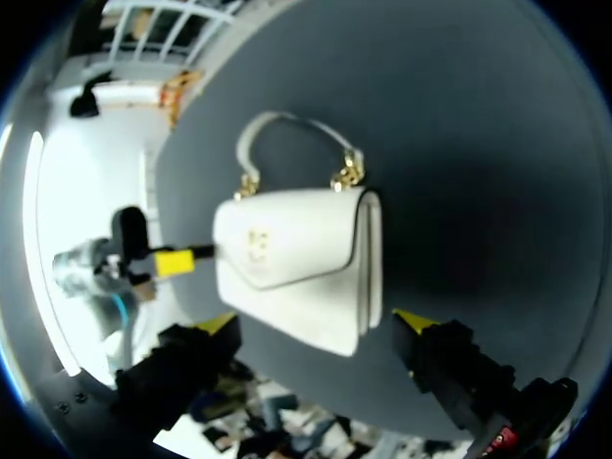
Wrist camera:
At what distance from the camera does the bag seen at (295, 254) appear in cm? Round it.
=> Estimated at 16 cm.
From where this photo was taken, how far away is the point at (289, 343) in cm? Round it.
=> 28 cm.
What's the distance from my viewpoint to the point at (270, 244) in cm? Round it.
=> Roughly 18 cm from the viewpoint.
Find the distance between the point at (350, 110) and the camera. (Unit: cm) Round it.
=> It's roughly 17 cm from the lens.
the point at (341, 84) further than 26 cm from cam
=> no
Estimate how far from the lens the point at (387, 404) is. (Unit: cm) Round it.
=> 18 cm or so.
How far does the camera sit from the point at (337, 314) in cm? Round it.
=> Estimated at 15 cm.
